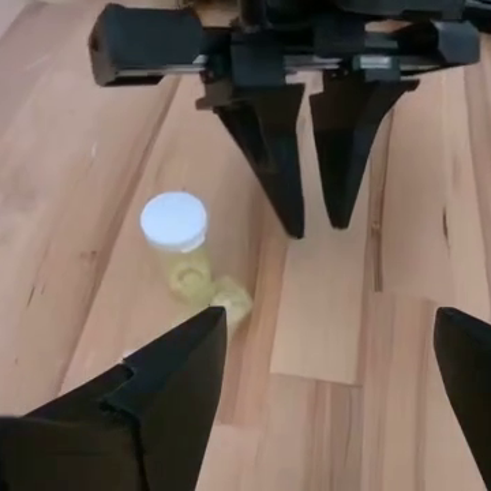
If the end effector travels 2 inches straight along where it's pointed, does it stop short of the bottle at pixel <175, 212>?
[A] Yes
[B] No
[A]

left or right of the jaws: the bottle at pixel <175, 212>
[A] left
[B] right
[A]

